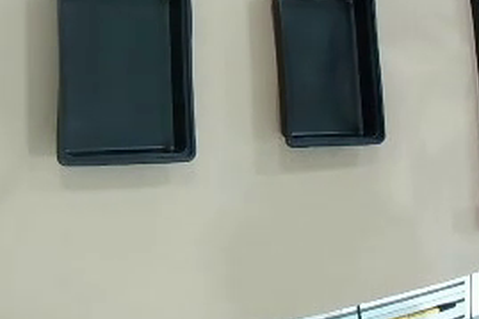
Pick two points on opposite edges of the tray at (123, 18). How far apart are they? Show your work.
Actual size ≈ 12.9 cm
Edges: (60, 66), (190, 64)
Size in pixels = √((190 - 60)² + (66 - 64)²) = 130 px
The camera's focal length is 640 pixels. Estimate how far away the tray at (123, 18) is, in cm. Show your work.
Distance from the camera = focal length × actual size / size in pixels = 640 × 12.9 / 130 = 63.5 cm
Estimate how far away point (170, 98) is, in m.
0.65
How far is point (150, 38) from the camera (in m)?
0.64
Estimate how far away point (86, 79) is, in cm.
61.9
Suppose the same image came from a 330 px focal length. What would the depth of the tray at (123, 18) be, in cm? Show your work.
Distance from the camera = focal length × actual size / size in pixels = 330 × 12.9 / 130 = 32.7 cm
